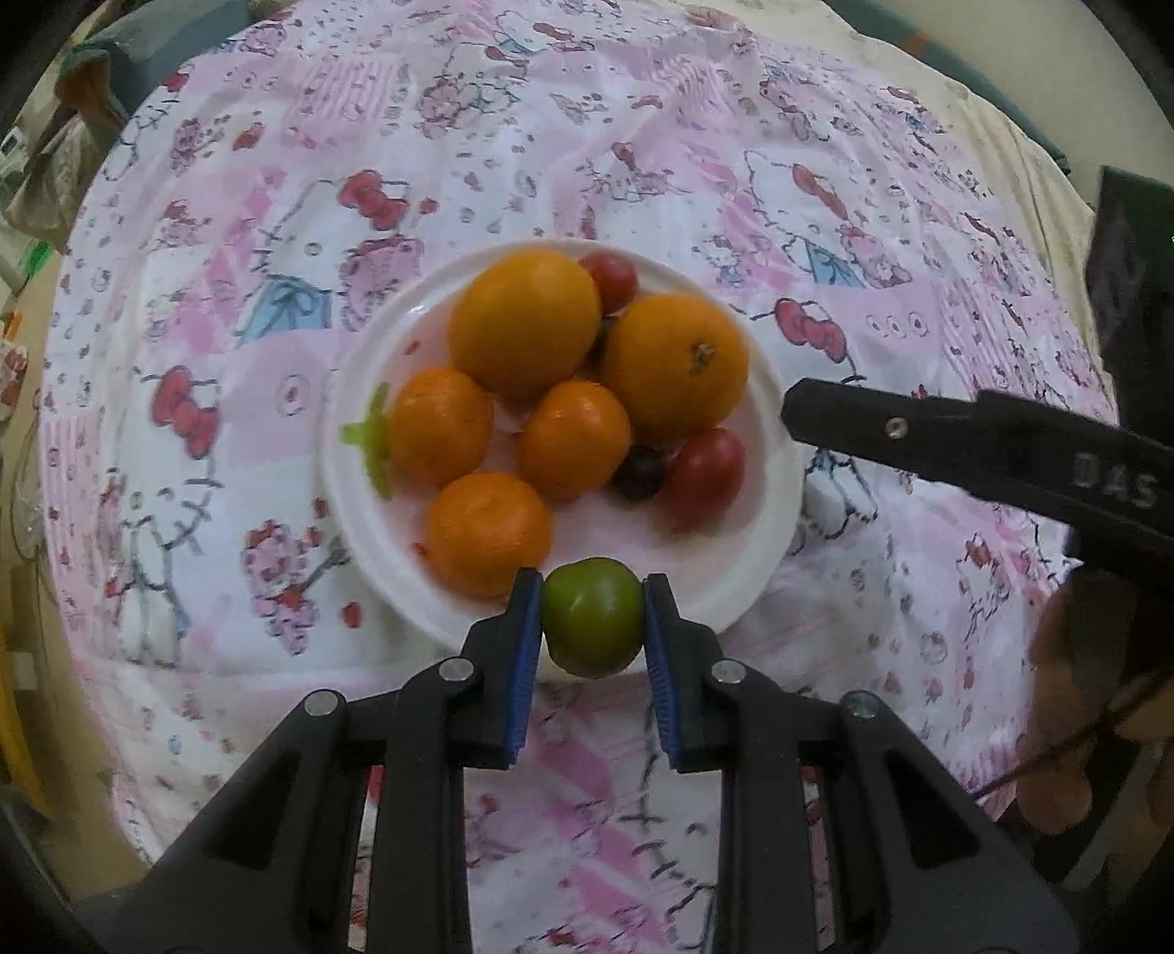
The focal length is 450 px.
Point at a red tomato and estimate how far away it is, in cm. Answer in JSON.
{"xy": [704, 475], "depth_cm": 17.1}
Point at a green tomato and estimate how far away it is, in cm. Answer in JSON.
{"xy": [591, 615], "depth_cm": 10.7}
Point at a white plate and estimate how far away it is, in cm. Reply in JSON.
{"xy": [762, 412], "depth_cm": 19.6}
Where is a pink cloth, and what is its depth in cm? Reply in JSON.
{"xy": [660, 147], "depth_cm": 26.6}
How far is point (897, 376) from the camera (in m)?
0.225
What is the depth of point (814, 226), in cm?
25.8
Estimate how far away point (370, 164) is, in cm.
21.8
